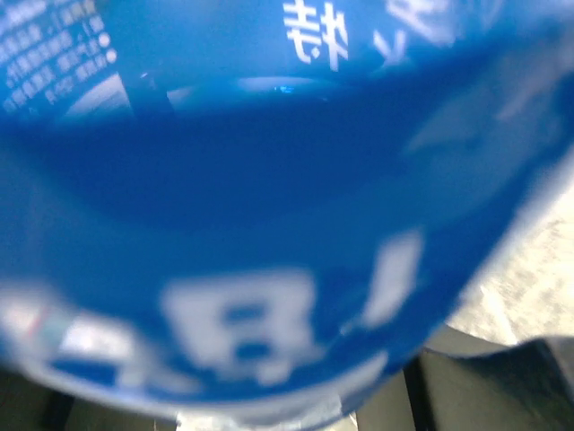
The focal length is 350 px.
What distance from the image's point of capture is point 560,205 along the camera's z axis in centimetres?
24.4

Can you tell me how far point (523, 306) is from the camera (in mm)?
227

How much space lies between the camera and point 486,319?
0.228 m

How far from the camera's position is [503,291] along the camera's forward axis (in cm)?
23.2

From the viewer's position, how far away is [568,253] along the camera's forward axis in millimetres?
233

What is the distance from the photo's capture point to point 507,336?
0.222 meters

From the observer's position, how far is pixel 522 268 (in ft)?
0.770

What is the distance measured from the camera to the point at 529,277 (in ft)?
0.762
